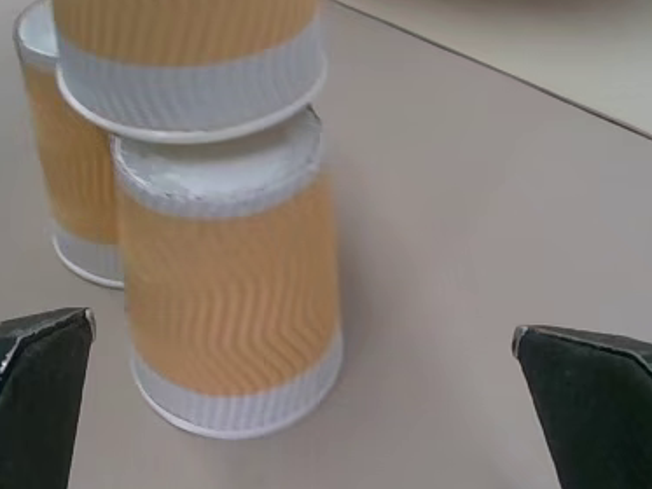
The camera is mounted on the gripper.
1. Estimate depth: the spot at (313, 199). No need to be exact. Reply in plain English.
About 175 millimetres.
2. depth of the spot at (245, 234)
No need to be exact. Reply in plain English.
Estimated at 164 millimetres.
3. Report the point-to-point distance between the spot at (245, 234) and the spot at (577, 75). No need to be exact. Reply in plain English.
About 251 millimetres apart.
4. How much greater is the camera distance to the spot at (233, 320) than to the spot at (117, 61)? No need to be exact. Reply in plain English.
34 millimetres more distance.
5. distance from the spot at (233, 320) to the spot at (117, 61)? No need to be exact. Reply in plain English.
Approximately 71 millimetres.
